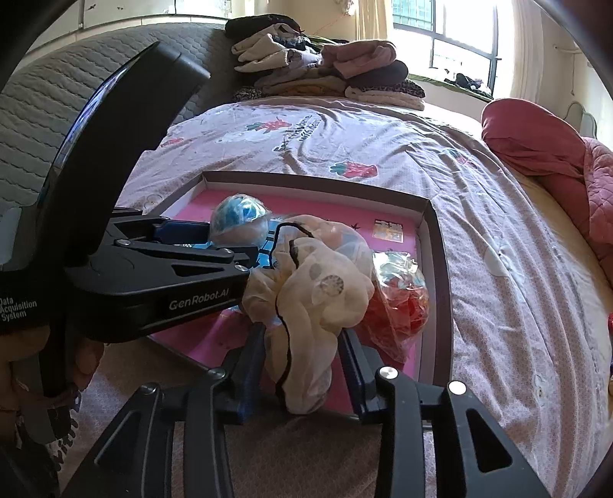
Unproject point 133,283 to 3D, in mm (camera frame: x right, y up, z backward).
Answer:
(-55, -5, -62)

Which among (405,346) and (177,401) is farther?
(405,346)

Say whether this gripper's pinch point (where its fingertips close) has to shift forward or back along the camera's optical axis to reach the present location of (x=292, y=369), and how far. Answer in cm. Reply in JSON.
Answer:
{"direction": "back", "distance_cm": 3.3}

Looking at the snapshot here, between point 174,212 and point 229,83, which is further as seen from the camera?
point 229,83

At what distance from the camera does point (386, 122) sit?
20.27 inches

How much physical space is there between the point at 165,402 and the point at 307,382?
0.060 m

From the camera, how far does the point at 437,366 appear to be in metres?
0.118

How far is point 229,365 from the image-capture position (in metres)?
0.082

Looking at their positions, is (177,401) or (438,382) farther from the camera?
(438,382)

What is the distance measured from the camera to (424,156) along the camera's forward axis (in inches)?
14.78

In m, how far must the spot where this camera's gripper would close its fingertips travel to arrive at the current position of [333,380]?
0.037

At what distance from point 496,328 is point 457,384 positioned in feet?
0.447

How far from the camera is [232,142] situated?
432mm

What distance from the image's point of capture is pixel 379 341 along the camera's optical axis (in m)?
0.123

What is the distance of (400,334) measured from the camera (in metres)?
0.117

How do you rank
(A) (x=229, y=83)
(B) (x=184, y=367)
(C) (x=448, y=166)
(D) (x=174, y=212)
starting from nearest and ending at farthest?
(B) (x=184, y=367) < (D) (x=174, y=212) < (C) (x=448, y=166) < (A) (x=229, y=83)

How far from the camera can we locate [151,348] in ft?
0.485

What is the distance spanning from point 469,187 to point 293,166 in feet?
0.957

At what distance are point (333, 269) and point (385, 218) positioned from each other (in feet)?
0.568

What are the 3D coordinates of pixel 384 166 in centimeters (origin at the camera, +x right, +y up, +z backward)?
(13.1, 16.7, -34.4)

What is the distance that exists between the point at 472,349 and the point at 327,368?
0.412 ft

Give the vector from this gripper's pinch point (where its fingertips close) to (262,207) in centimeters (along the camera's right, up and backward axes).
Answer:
(-3.4, 8.5, -5.1)

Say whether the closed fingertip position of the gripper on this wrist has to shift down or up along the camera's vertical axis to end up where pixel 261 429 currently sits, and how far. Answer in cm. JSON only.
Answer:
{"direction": "down", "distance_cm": 5.9}

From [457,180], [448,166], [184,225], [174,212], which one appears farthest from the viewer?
[448,166]

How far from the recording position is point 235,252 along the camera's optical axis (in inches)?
6.00

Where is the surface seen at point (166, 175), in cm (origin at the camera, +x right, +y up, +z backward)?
(-25.3, 17.0, -35.4)

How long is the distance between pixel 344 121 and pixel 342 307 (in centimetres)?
56.5
